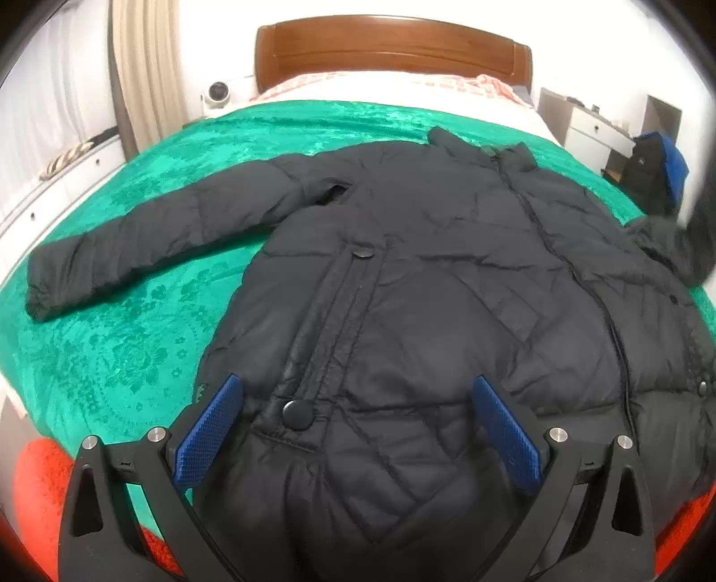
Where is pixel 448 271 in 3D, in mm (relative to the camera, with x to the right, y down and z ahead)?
(63, -17, 176)

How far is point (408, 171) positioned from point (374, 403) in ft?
0.788

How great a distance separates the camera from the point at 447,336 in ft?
0.469

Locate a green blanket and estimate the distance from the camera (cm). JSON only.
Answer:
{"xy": [134, 314], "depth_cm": 18.7}

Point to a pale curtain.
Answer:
(143, 67)

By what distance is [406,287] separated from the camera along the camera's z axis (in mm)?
167

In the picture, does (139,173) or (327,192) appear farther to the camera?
(139,173)

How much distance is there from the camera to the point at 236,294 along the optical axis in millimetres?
170

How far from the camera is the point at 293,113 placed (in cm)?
70.7

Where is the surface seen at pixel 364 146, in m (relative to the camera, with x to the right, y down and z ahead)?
(0.013, -0.192, 0.315)

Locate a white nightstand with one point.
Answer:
[591, 130]

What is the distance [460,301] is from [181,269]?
9.42 inches

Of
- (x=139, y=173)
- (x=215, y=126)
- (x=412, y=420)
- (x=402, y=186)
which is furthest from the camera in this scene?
(x=215, y=126)

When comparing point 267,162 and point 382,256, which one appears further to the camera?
point 267,162

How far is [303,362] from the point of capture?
13.4 cm

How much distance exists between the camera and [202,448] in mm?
69

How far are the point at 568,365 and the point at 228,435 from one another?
0.190 meters

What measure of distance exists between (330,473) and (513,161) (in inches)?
21.32

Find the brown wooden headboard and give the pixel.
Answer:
[389,49]

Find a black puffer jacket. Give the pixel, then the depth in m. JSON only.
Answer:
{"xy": [403, 278], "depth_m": 0.173}

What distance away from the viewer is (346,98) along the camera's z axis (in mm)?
1068

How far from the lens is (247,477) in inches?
3.68
